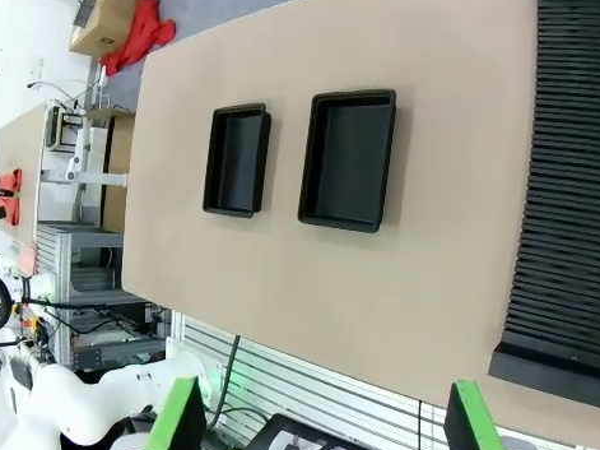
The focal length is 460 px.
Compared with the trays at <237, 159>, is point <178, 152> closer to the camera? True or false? false
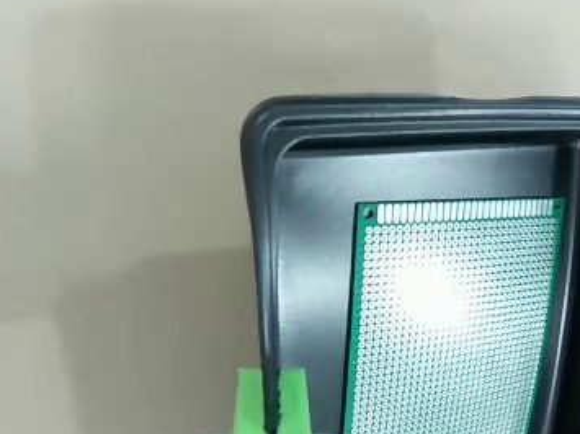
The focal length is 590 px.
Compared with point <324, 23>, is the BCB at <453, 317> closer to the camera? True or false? true
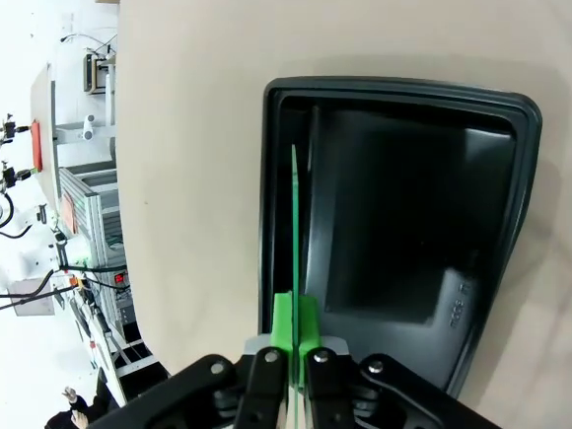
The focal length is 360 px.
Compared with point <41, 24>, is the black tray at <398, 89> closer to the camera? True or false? true
